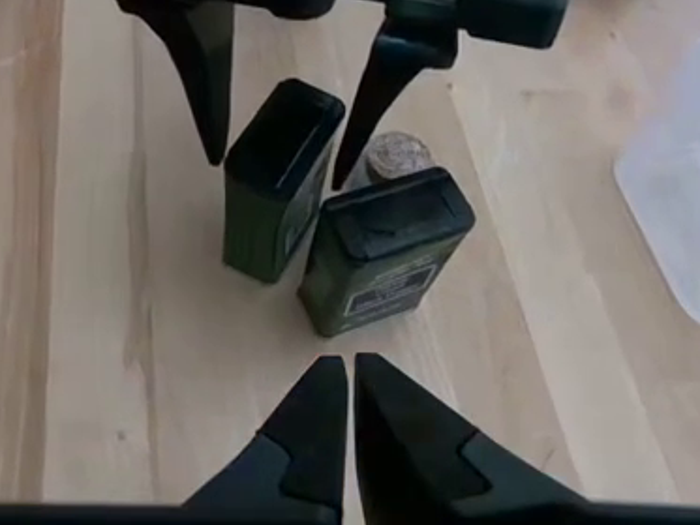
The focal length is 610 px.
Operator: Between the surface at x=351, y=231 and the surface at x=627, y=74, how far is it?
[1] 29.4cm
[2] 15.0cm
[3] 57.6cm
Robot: 1
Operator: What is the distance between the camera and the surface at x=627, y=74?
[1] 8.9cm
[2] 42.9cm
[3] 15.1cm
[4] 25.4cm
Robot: 2
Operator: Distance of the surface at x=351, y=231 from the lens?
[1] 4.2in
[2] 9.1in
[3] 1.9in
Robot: 2
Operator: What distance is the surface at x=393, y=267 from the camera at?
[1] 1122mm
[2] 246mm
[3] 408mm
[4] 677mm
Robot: 2
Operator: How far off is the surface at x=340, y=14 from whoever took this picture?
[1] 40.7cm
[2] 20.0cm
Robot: 1
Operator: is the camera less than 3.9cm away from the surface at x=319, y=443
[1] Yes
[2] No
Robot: 2
